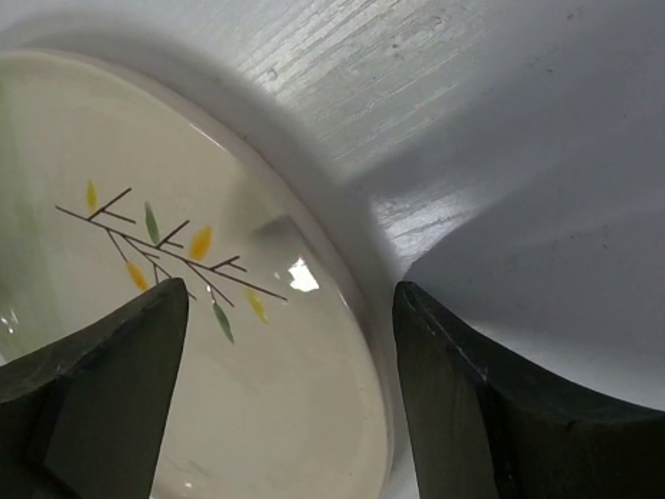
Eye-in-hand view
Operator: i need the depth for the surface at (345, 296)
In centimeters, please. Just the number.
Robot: 15.2
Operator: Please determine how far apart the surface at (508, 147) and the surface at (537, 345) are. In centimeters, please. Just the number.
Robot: 5.1
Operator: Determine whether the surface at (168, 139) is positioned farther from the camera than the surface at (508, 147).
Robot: Yes.
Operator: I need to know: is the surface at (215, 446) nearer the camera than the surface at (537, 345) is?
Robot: No.
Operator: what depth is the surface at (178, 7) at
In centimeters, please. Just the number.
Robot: 13.7
